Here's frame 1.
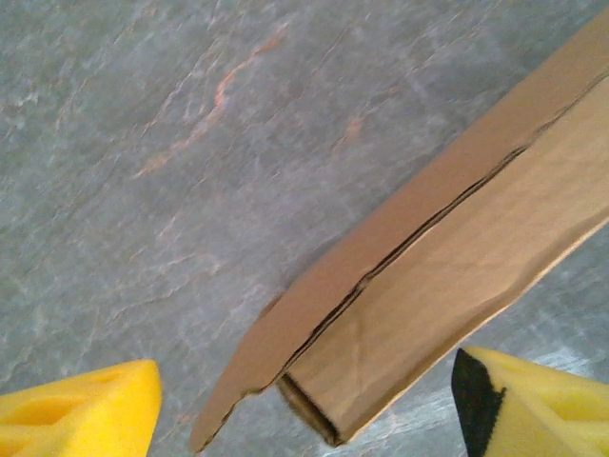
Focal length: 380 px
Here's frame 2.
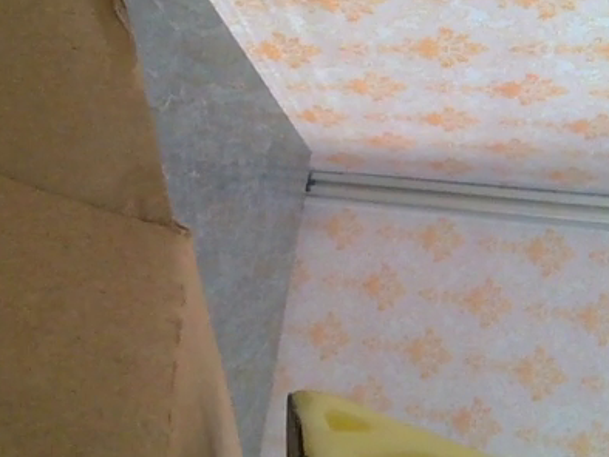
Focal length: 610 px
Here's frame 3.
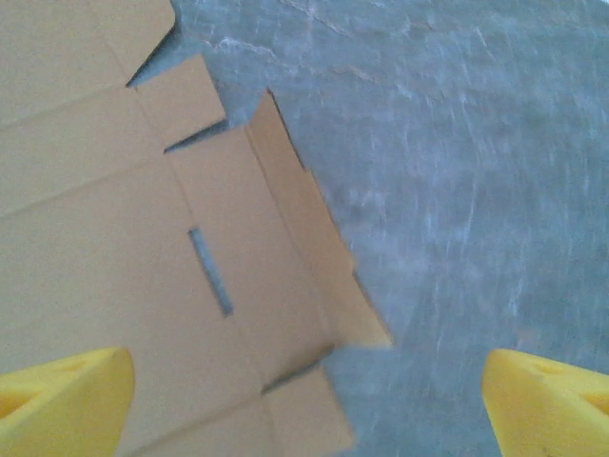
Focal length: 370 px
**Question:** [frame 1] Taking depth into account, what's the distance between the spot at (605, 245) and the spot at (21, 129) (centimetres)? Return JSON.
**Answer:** {"result_cm": 48.8}

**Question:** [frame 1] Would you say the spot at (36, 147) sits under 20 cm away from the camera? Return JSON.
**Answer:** {"result": false}

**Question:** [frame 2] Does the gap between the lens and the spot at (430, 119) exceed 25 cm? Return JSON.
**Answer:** {"result": true}

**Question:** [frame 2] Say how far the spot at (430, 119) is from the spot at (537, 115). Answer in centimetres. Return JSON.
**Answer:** {"result_cm": 9.3}

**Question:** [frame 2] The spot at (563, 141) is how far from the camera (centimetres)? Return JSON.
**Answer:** {"result_cm": 60.3}

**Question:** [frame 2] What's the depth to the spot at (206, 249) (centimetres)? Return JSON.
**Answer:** {"result_cm": 46.9}

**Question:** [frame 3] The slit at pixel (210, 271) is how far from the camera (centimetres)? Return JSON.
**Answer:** {"result_cm": 23.4}

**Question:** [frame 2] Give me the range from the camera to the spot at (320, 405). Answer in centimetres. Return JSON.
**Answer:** {"result_cm": 7.8}

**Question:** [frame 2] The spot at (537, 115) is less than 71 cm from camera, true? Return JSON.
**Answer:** {"result": true}

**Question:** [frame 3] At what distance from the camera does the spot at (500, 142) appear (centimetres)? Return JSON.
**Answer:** {"result_cm": 26.3}

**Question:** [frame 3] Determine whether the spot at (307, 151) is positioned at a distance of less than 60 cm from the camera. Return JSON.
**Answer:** {"result": true}

